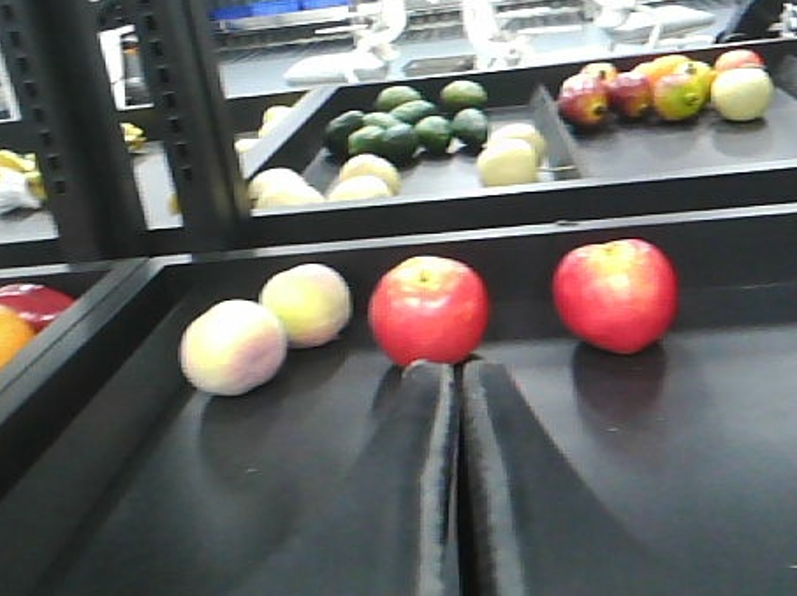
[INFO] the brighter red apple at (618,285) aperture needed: 99 millimeters
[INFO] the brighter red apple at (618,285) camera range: 680 millimeters
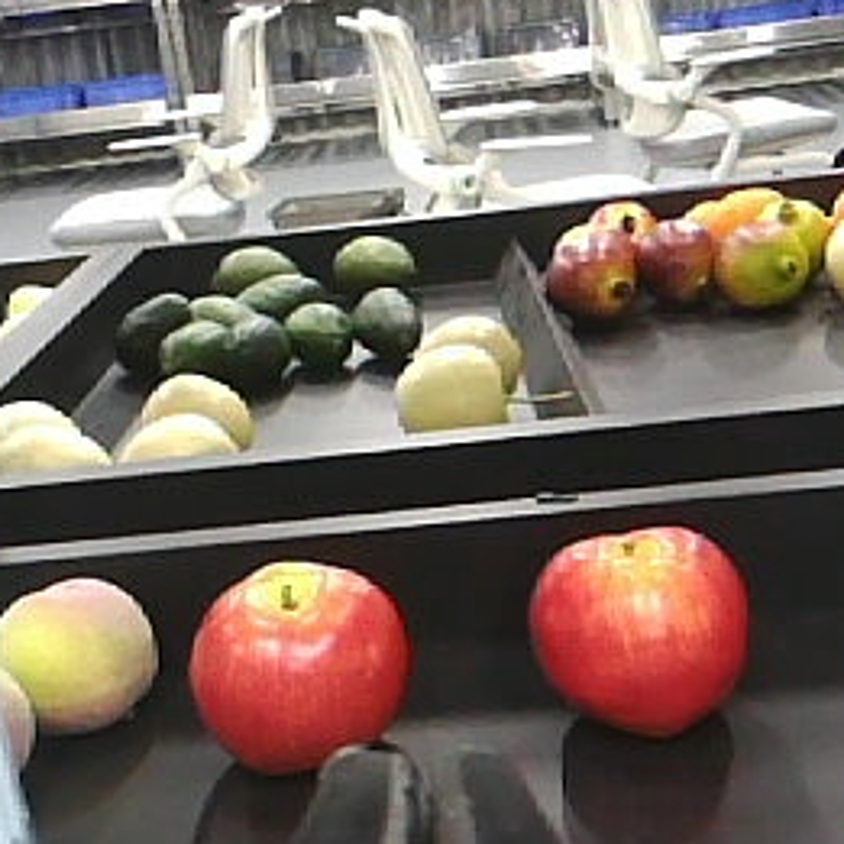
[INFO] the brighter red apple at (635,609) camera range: 681 millimeters
